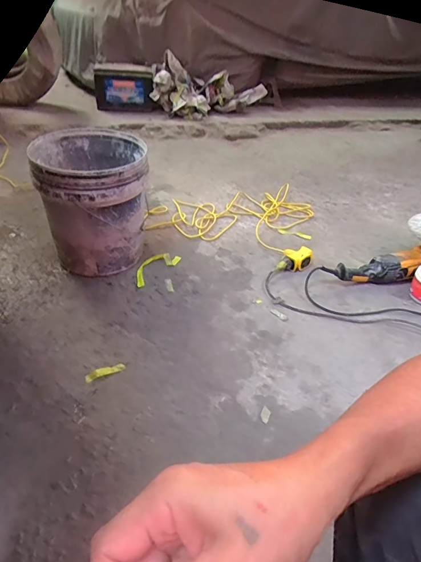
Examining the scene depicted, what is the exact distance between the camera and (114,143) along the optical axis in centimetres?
108.2

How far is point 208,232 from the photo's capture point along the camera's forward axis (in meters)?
1.302

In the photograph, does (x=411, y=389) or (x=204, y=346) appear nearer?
(x=411, y=389)

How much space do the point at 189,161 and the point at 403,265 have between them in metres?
1.004

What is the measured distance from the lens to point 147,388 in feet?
2.706

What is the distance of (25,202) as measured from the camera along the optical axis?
1314mm

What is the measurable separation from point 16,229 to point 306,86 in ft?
5.697

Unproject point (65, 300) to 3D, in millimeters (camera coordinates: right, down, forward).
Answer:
(-377, 51, 1006)

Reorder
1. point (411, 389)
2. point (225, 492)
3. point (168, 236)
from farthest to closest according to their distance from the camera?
point (168, 236) > point (411, 389) > point (225, 492)

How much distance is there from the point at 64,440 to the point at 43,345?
0.245 metres

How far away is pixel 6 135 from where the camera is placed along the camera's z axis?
169.8cm

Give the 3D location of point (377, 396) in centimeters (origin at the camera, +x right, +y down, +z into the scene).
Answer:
(12.6, 8.7, 29.1)

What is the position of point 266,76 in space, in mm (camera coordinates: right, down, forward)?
(315, -1142, 2165)

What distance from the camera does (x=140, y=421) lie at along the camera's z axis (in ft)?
2.513

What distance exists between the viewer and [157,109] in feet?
6.490

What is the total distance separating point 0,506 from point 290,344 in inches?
25.84

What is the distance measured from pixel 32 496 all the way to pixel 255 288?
704 millimetres

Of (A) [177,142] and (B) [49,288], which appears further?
(A) [177,142]

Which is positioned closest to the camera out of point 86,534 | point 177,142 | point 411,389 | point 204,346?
point 411,389

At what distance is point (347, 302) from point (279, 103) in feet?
5.308

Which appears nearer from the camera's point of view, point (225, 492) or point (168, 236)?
point (225, 492)

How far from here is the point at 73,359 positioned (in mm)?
869

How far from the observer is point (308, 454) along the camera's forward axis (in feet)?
0.753
